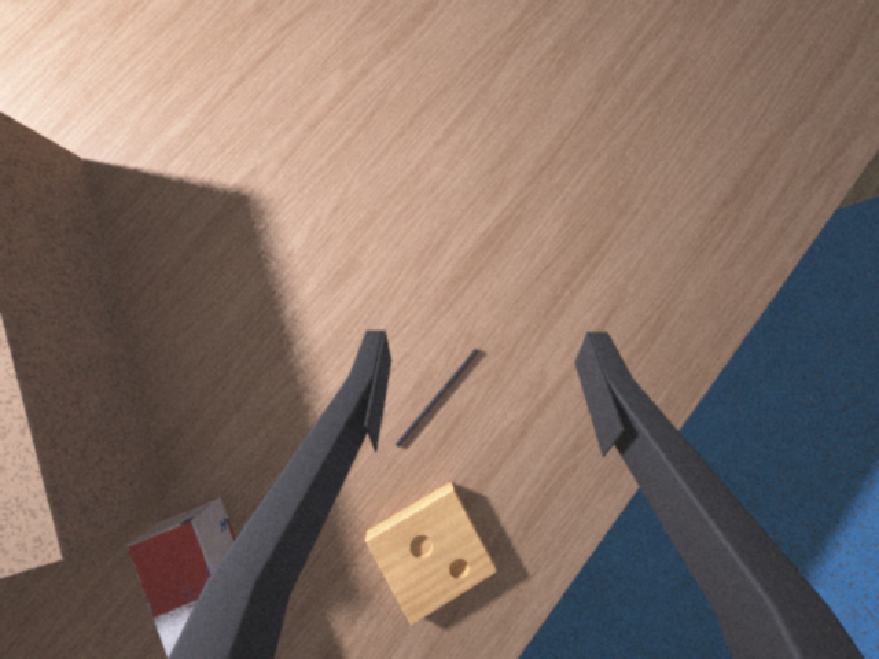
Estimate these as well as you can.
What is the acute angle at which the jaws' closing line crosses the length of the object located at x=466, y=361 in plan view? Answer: 50 degrees
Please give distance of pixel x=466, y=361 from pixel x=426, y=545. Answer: 11.5 centimetres
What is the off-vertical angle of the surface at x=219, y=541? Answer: 0 degrees
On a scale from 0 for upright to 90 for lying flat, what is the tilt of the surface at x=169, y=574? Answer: 90 degrees
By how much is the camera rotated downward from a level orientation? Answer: 84 degrees
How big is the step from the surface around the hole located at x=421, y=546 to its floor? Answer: 0.4 centimetres
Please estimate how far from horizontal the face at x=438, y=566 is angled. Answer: 0 degrees
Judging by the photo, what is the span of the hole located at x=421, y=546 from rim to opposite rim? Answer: 1.4 centimetres
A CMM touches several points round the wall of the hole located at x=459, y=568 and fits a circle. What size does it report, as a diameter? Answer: 1.2 centimetres
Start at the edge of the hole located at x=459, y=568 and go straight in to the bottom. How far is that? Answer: 0.5 centimetres
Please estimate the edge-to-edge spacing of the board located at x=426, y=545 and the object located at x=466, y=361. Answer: 3.6 centimetres
